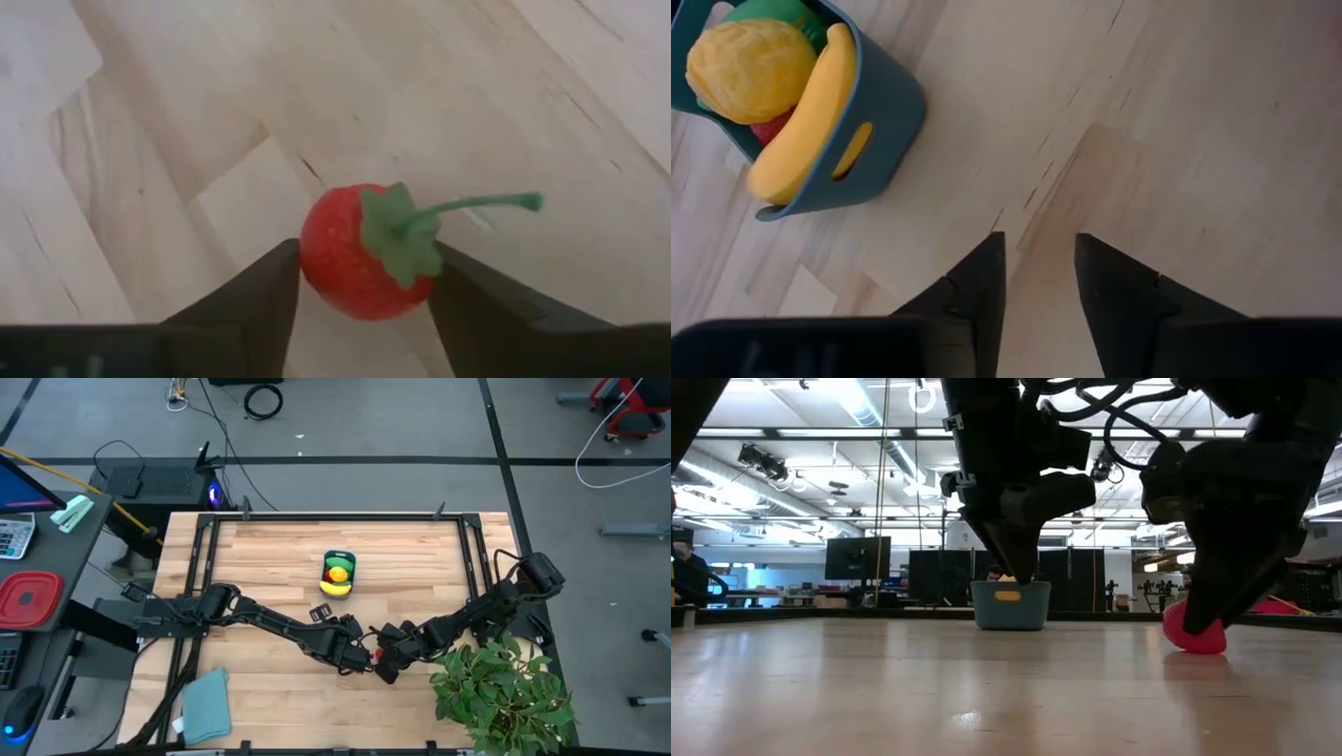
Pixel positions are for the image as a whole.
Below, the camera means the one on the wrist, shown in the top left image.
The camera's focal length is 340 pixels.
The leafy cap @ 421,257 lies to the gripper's right.
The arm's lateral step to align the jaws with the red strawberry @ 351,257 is 0.6 cm left.
